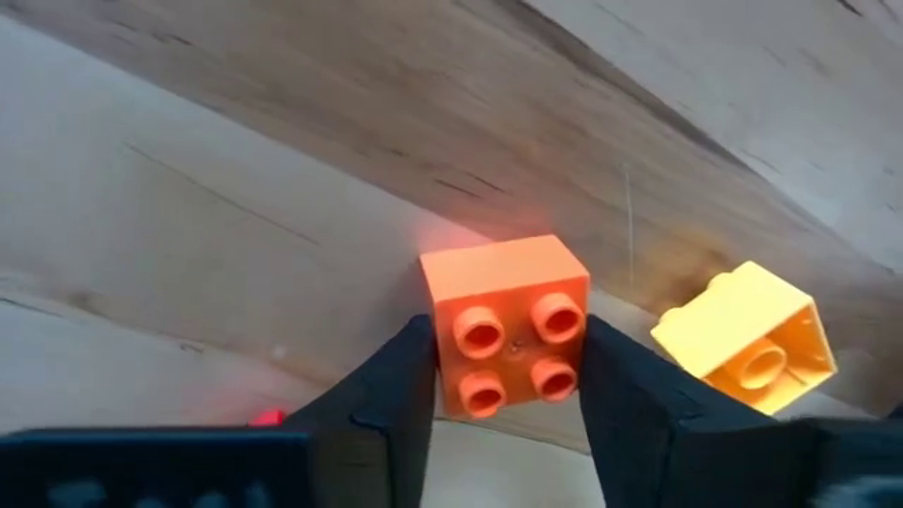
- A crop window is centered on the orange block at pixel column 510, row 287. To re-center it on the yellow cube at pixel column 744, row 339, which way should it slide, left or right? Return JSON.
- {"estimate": "right"}
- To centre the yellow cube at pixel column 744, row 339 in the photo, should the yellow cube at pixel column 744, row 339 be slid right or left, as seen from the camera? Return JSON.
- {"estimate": "left"}
